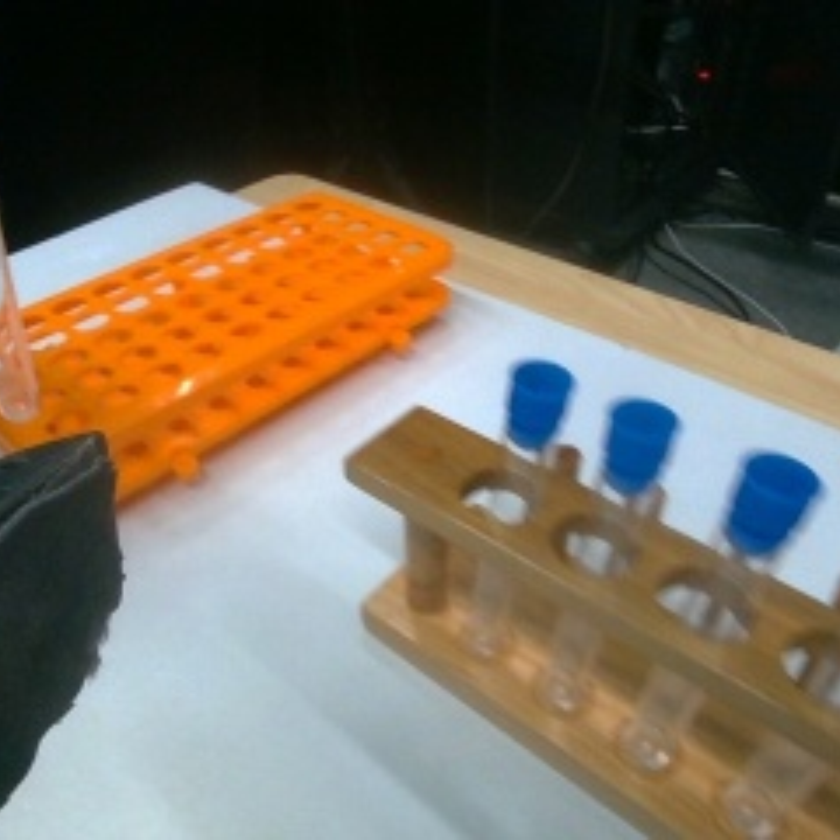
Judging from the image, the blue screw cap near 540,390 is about 21 millimeters long.
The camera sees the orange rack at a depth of 348 millimeters.
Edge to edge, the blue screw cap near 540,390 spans 14 millimeters.
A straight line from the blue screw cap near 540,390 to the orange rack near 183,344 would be 213 millimeters long.
